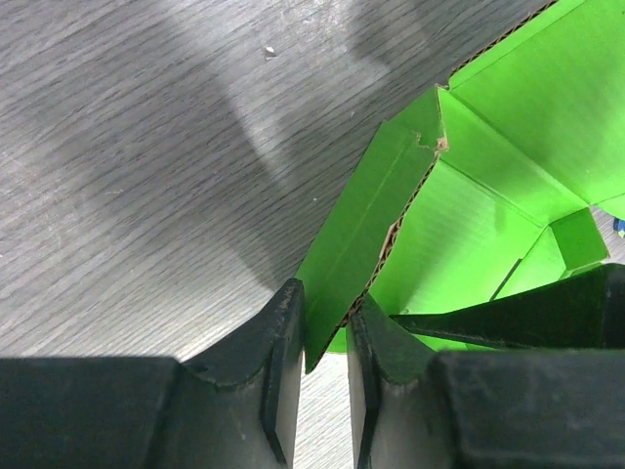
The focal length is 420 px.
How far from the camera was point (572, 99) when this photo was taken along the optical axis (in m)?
0.133

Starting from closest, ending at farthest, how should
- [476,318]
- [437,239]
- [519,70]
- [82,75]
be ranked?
[82,75], [519,70], [476,318], [437,239]

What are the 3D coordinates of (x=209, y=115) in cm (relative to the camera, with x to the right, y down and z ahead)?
(-3.0, -3.5, 12.6)

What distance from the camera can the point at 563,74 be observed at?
0.414 ft

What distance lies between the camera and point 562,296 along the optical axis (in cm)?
11.1

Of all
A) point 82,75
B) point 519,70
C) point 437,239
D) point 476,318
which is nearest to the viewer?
point 82,75

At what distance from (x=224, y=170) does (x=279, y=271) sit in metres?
0.047

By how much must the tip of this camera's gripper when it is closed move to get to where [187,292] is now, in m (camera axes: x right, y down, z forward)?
(-0.048, 0.002, 0.002)

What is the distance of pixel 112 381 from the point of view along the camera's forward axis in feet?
0.108

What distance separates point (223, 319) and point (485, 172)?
4.78 inches

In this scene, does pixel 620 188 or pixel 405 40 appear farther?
pixel 620 188

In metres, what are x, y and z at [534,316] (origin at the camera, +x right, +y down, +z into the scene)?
(0.067, 0.024, 0.123)

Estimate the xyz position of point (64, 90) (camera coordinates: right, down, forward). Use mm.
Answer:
(-62, -36, 109)

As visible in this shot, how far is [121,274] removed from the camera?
0.138m

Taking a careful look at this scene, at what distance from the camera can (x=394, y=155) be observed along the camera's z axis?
126mm

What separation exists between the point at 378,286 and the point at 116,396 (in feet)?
0.524

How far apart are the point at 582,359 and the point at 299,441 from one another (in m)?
0.214

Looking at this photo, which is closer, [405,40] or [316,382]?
[405,40]

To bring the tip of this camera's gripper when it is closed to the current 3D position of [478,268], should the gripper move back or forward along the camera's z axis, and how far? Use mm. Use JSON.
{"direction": "forward", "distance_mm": 51}

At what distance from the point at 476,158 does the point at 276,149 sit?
8.2 cm

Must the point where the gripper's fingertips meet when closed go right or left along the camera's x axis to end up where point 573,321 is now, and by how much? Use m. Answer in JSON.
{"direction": "right", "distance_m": 0.063}

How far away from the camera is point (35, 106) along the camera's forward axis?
0.108 metres

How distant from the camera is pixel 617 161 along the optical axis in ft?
0.507

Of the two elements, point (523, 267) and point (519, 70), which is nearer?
point (519, 70)

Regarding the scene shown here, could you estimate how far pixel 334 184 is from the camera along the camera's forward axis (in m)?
0.155

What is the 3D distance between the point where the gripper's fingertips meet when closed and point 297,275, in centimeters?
1.0
